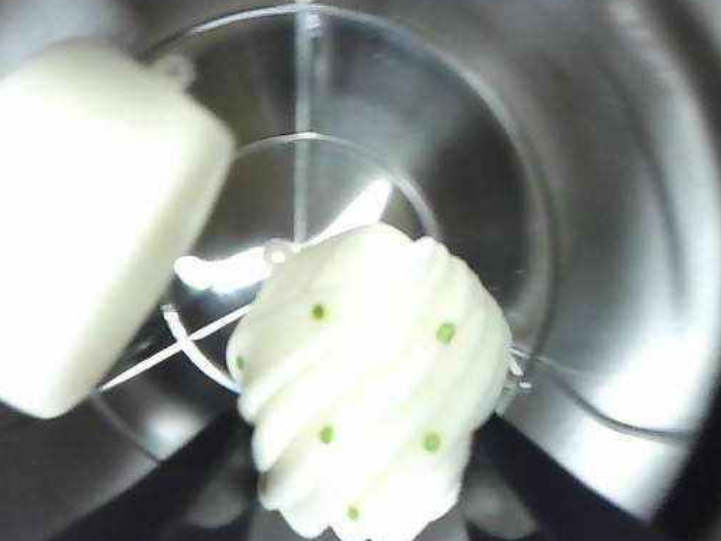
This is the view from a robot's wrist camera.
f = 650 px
the steel wall at pixel <631, 128> z-depth: 5.1 inches.
the smooth cream oblong bun at pixel <46, 222> z-depth: 3.8 inches.
the spot at pixel <356, 382> z-depth: 4.0 inches.
the spot at pixel <694, 190> z-depth: 4.8 inches.
